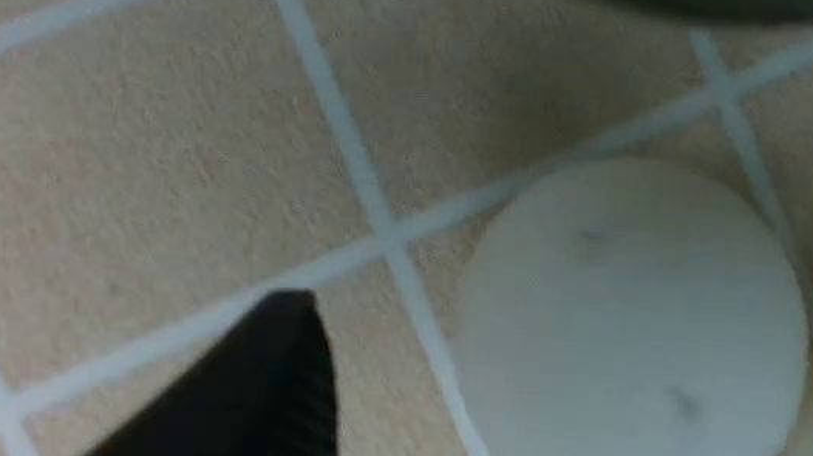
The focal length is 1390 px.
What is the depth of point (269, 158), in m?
0.17
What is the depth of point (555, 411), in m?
0.14
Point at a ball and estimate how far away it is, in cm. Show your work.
Pixel: (632, 323)
Edges: (453, 343), (807, 343)
Apparent size = 807 - 453 = 354 px
Physical size: about 3.8 cm
Distance from the camera = focal length * physical size / apparent size = 1390 * 3.8 / 354 = 14.9 cm
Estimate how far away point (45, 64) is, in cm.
16.5
